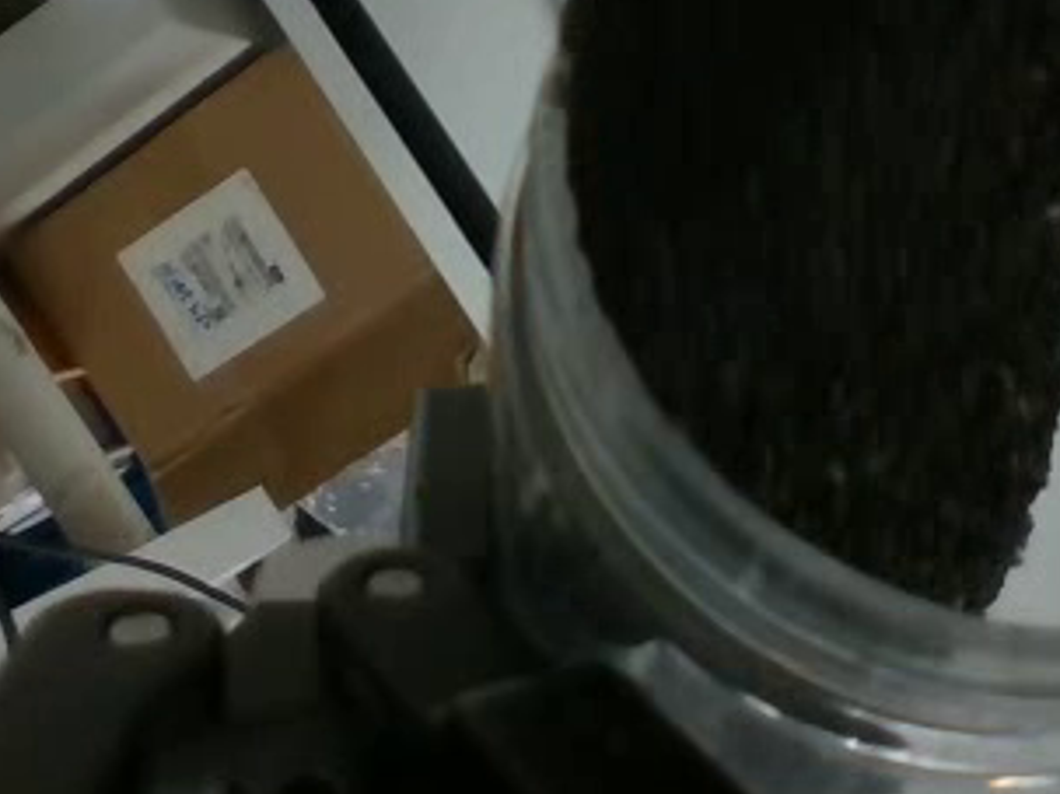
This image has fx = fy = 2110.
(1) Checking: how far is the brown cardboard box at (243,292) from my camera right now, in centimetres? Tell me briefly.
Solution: In camera coordinates, the brown cardboard box at (243,292) has a depth of 127.8 cm.
